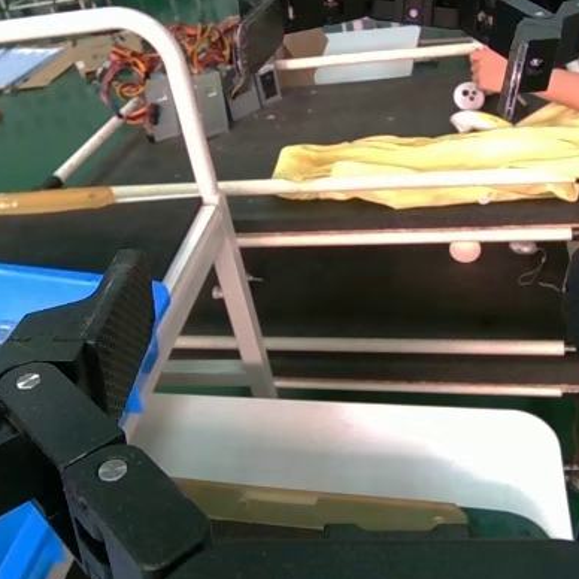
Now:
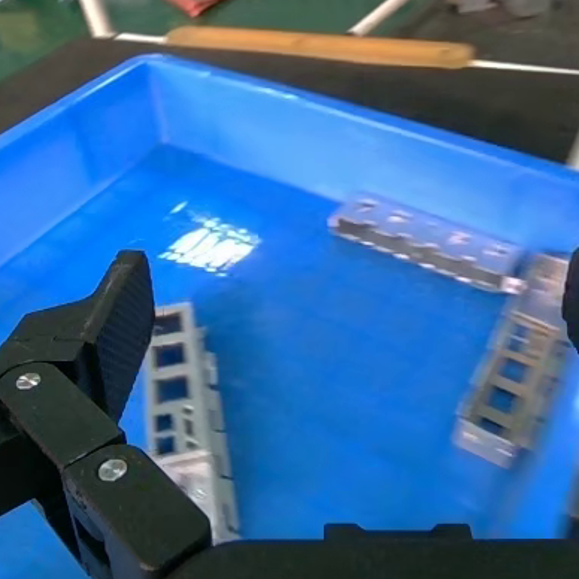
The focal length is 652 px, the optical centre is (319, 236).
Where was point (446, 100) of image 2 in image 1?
[89, 235]
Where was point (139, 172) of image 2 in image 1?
out of view
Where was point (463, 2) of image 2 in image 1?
[156, 132]
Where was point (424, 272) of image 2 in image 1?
hidden
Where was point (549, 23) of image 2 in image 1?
[227, 140]
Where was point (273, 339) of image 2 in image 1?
out of view
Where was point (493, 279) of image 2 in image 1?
hidden
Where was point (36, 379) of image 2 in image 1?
on the gripper
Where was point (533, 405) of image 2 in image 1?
hidden
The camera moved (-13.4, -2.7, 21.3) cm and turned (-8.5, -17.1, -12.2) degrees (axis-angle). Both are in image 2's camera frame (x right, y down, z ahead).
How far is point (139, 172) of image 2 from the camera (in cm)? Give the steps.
Match in image 1: out of view, so can't triangulate
Depth by eye ≈ 48.0 cm
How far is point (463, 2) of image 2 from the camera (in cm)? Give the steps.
Match in image 1: (156, 132)
Lens distortion: small
Without the rotation = (156, 132) rotated by (8.5, 17.1, 12.2) degrees = (387, 21)
Disparity in x = 387 - 463 = -76 px
Pixels from centre = 387 - 319 = 68 px
Depth = (focal length · move right - pixels from centre · move ahead) / disparity = (652 · (-13.4) - 68 · 21.3) / (-76) = (-8736.8 - 1448.4) / (-76) = -10185.2 / (-76) = 134.0 cm
